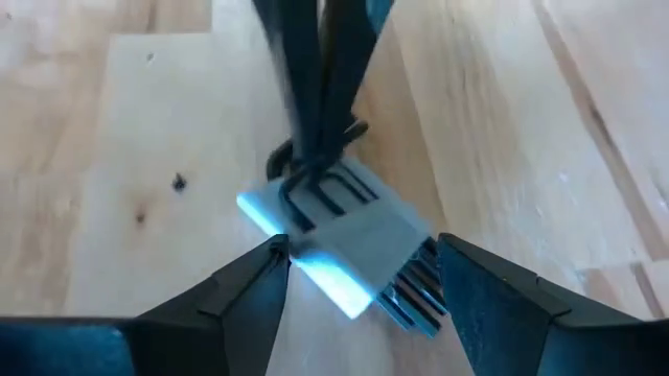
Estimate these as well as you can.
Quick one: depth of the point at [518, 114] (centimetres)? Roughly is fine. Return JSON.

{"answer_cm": 15}

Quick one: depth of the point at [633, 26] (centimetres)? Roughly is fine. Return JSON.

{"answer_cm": 18}

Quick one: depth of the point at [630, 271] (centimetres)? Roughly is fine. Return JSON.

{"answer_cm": 13}

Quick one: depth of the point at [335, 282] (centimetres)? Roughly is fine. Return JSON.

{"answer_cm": 10}

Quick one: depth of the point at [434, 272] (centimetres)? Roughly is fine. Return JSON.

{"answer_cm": 12}

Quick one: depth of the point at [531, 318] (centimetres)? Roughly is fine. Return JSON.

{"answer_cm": 6}

